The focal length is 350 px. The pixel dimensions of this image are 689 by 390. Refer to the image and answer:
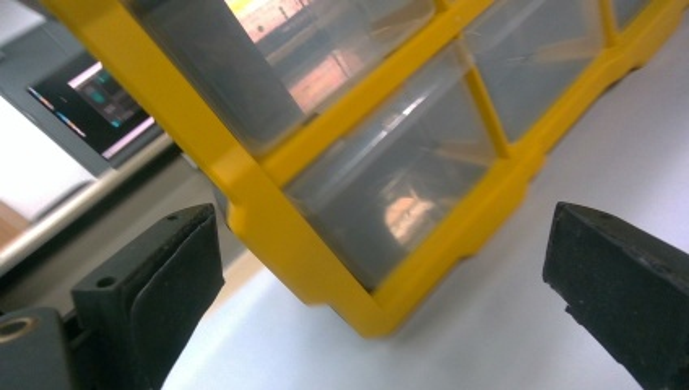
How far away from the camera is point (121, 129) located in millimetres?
1481

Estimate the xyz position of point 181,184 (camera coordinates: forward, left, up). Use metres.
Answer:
(1.385, 0.639, 0.039)

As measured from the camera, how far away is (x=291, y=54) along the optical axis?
0.144 metres

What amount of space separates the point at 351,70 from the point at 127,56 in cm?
8.8

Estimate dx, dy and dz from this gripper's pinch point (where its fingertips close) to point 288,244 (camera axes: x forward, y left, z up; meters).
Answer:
(0.031, 0.033, -0.014)

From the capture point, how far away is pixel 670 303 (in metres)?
0.060

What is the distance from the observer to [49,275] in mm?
1324

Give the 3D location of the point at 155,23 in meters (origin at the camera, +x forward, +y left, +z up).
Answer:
(0.119, 0.064, 0.058)

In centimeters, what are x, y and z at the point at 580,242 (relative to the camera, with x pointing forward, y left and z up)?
(7.9, -5.4, -1.1)

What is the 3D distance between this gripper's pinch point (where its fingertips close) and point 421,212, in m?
0.088

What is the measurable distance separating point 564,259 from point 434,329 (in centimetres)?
10.8

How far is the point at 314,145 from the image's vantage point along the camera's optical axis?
0.479 ft

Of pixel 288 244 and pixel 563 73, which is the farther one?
pixel 563 73

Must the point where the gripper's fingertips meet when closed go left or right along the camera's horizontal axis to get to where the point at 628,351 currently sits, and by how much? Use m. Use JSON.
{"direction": "right", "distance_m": 0.046}

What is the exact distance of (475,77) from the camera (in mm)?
185

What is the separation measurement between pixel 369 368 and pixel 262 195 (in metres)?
0.112

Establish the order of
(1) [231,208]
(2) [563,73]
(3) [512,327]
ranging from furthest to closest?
(2) [563,73], (3) [512,327], (1) [231,208]

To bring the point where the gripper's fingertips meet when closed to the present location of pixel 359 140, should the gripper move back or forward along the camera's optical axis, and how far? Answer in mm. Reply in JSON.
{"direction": "forward", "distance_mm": 44}

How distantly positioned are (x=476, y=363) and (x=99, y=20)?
19.0 centimetres

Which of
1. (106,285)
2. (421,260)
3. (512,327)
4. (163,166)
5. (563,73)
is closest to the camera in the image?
(106,285)

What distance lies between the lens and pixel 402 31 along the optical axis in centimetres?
16.5

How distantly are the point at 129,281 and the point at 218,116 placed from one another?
0.270 feet

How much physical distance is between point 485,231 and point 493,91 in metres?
0.081

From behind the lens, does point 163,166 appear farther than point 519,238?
Yes

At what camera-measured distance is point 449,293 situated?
0.191 metres

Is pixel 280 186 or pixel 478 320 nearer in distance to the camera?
pixel 280 186

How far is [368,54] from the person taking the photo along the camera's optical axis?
161mm
